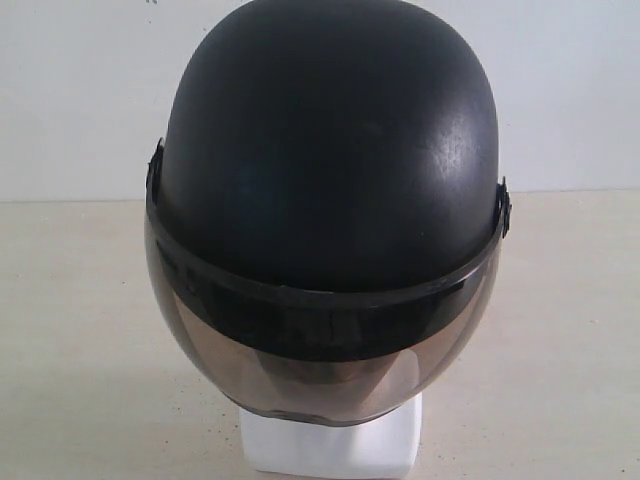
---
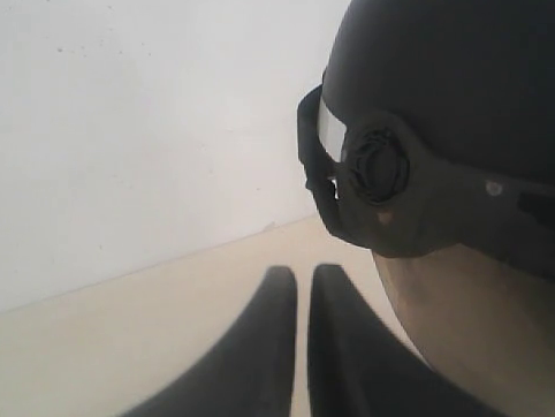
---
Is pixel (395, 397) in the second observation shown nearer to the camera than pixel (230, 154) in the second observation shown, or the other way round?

pixel (395, 397) in the second observation shown

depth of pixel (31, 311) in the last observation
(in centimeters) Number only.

73.6

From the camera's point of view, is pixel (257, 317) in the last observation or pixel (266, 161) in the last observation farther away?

pixel (266, 161) in the last observation

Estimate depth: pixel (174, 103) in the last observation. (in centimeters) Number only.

69.4

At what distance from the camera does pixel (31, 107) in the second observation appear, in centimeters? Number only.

63.2

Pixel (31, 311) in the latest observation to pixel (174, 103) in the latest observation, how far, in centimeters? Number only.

31.6

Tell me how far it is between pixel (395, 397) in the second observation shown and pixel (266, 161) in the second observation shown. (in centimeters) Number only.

72.1

